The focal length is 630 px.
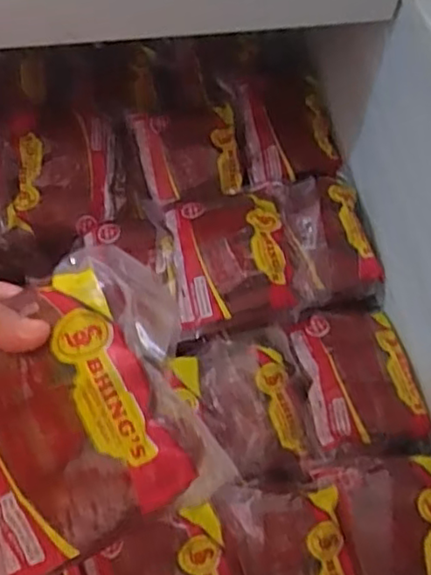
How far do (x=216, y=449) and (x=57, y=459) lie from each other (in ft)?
0.248

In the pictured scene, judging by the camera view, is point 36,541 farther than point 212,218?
No

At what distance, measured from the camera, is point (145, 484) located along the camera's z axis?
0.294 m

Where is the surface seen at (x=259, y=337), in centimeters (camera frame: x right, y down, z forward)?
(3.8, 4.3, 54.9)

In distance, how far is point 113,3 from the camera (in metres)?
0.439

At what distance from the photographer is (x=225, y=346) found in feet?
1.754

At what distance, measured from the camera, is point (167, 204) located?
58.5 centimetres

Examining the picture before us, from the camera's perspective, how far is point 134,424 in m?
0.293

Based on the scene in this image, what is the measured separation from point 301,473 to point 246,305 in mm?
137

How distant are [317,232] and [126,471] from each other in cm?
32.6

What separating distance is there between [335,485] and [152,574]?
14.8cm

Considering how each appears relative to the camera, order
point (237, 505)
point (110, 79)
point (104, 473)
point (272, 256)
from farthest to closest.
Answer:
point (110, 79), point (272, 256), point (237, 505), point (104, 473)

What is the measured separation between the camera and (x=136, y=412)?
29.4cm

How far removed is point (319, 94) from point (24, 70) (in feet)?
1.032

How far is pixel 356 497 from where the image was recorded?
484 mm

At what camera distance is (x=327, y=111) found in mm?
655

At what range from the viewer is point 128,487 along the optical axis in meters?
0.294

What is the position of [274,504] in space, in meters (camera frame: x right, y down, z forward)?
(0.043, 0.159, 0.470)

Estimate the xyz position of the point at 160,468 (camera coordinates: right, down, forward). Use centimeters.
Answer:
(-2.6, 8.4, 29.5)

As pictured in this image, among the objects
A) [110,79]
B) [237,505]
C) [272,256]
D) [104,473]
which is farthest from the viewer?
[110,79]

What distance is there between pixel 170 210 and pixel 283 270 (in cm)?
11.8

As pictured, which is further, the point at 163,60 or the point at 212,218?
the point at 163,60

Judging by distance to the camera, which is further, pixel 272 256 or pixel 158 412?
pixel 272 256
